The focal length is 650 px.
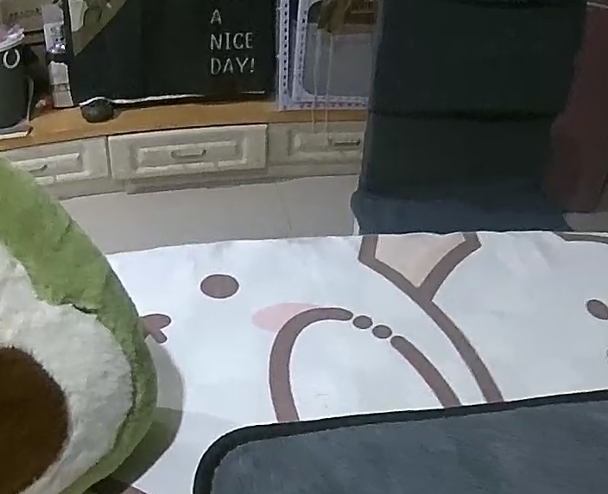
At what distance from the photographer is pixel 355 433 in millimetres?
310

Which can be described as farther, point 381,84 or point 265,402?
point 381,84

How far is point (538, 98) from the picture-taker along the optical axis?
111.9cm

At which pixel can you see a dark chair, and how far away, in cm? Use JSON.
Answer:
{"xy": [471, 96], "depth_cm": 108.7}

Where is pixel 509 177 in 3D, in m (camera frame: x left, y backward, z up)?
(-0.391, -1.208, 0.147)

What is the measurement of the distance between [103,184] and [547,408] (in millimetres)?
1837

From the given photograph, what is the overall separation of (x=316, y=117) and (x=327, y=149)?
12.0cm

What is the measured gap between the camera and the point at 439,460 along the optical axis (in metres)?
0.30

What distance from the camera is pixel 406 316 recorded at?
402 mm

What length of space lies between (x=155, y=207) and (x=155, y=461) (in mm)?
1715

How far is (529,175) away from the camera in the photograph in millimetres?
1220

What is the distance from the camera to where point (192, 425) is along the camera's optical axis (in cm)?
32.2

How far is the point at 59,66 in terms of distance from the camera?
189.7 cm

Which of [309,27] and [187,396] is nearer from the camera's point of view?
[187,396]

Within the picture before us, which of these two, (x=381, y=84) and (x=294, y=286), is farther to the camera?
(x=381, y=84)

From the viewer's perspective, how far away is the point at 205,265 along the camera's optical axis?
0.43 meters

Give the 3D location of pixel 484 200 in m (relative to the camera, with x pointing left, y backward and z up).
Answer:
(-0.334, -1.185, 0.096)

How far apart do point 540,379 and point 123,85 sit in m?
1.80
